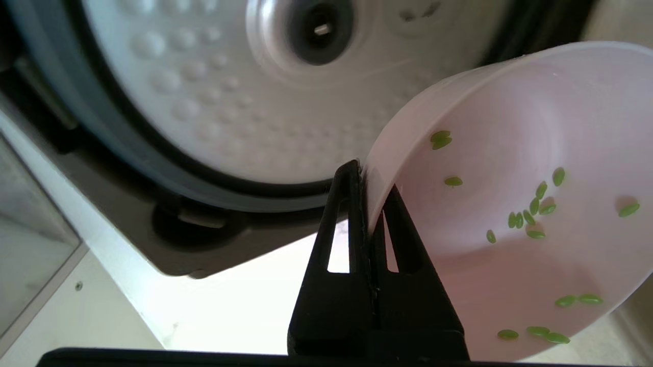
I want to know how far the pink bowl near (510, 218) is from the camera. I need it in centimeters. Roughly 18.3 cm.
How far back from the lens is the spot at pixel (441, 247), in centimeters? Roughly 18.4 cm.
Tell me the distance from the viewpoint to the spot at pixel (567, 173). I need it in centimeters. Roughly 16.5 cm.
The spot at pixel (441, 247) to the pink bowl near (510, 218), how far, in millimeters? Roughly 41 mm.
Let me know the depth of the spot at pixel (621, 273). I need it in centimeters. Roughly 14.9 cm.
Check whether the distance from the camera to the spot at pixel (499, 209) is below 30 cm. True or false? True.
